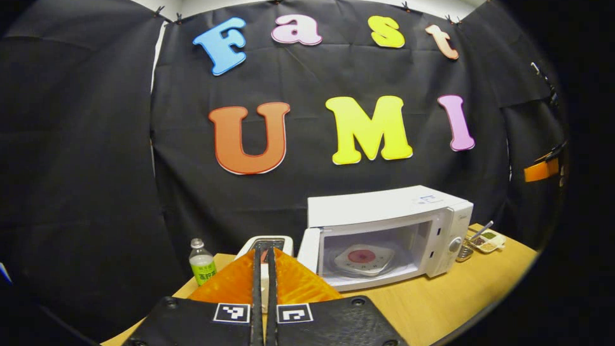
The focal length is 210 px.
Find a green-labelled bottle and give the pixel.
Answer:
[201, 261]

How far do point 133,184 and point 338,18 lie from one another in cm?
115.6

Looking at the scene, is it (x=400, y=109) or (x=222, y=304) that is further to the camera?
(x=400, y=109)

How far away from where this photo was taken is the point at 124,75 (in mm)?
409

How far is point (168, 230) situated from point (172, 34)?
39.87 inches

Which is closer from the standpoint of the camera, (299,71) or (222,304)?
(222,304)

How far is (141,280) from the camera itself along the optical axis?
0.465 metres

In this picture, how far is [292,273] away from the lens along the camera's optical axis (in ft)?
0.347

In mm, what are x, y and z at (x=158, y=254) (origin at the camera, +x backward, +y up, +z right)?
(-568, -377, -549)

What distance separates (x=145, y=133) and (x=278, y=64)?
1.931ft

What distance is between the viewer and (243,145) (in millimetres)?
675

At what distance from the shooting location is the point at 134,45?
400 mm

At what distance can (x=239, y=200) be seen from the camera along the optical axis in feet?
2.212

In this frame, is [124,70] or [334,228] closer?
[334,228]

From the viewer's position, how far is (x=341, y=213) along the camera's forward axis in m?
0.427

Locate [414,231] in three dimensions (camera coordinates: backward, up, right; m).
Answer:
(-0.473, -0.179, 0.293)

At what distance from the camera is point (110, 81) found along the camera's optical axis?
356 mm

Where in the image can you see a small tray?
(486, 240)

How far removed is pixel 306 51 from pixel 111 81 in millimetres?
751
